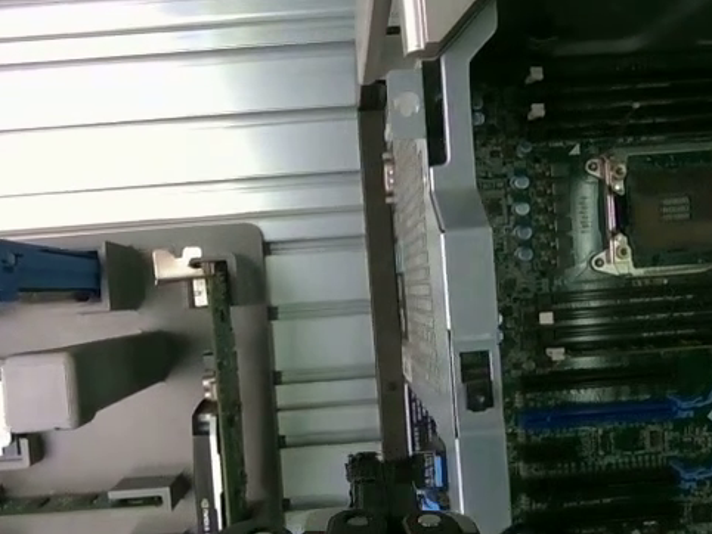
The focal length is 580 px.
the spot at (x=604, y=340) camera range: 13.3in.
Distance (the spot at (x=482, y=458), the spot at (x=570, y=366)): 6.8in.
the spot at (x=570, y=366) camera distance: 13.3in.
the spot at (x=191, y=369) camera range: 13.7in.
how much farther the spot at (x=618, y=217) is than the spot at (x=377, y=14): 4.2in.
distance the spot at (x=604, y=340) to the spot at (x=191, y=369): 9.7in.
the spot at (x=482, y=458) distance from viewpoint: 7.4in.
